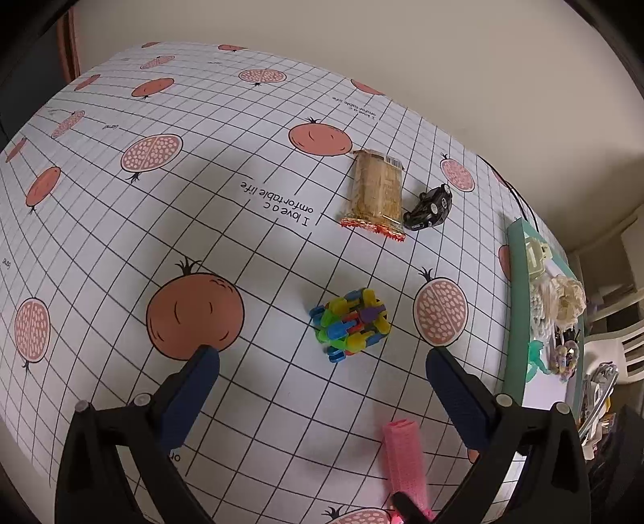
If one sentence says the black toy car is not left of centre and another says the black toy car is not right of centre, which sentence is correct, the second or the first? Answer in JSON.
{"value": "the first"}
If the robot was trying to centre the black toy car, did its aim overshoot to the left? Answer in JSON.
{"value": "yes"}
